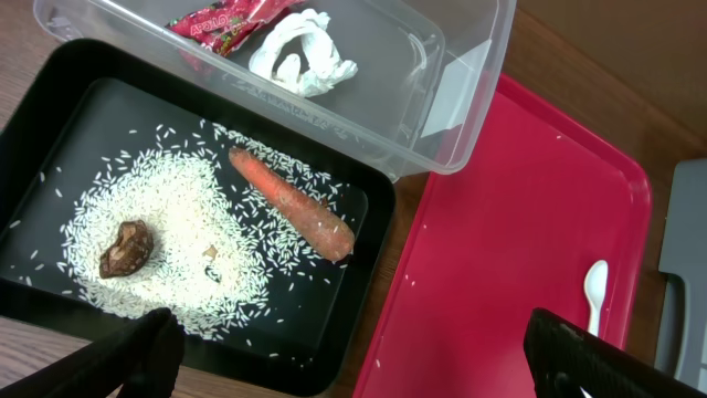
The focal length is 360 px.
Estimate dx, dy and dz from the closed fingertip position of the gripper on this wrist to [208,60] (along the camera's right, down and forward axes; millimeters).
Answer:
(-86, -117, 116)

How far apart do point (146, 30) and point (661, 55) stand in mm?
544

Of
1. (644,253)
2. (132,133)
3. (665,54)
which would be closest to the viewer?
(132,133)

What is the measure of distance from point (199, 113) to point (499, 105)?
12.36 inches

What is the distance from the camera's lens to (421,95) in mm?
367

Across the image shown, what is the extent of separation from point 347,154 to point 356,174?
0.026 meters

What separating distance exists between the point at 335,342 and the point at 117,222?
19.6cm

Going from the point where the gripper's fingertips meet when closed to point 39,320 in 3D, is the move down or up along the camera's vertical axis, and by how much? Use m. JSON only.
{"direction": "down", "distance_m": 0.044}

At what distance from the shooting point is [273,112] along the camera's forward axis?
27.0cm

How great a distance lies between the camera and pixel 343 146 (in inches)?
11.20

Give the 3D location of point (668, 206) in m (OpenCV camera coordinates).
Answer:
(0.430, 0.008, 0.484)

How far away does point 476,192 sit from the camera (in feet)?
1.253

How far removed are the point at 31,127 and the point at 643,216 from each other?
2.042 feet

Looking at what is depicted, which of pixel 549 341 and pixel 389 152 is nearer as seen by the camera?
pixel 549 341

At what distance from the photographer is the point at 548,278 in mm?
401

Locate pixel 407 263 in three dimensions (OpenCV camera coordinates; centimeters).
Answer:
(5.1, 6.1, 34.7)

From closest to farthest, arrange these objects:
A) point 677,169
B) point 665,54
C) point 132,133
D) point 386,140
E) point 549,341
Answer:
point 549,341, point 386,140, point 132,133, point 665,54, point 677,169

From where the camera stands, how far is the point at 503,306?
14.86 inches

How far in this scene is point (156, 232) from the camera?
280 mm

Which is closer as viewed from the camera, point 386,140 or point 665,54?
point 386,140

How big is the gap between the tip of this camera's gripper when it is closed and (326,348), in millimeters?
229

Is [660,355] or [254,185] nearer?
[254,185]

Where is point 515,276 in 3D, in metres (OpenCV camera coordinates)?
(0.175, 0.083, 0.386)

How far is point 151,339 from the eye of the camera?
8.2 cm

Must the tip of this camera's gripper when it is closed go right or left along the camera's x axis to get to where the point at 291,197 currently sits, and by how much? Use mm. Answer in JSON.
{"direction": "left", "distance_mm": 50}

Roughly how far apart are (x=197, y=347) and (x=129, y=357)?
0.230m

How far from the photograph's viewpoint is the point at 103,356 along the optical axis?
68 millimetres
